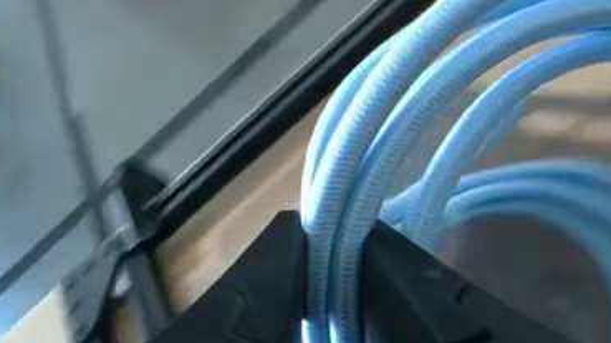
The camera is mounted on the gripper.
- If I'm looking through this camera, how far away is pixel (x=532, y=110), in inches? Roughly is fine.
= 12
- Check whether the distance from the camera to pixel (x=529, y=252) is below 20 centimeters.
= No.
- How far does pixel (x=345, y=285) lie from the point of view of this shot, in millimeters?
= 99
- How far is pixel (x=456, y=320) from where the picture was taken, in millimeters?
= 66
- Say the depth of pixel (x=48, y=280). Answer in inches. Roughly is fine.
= 68
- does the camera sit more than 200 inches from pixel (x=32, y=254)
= No.
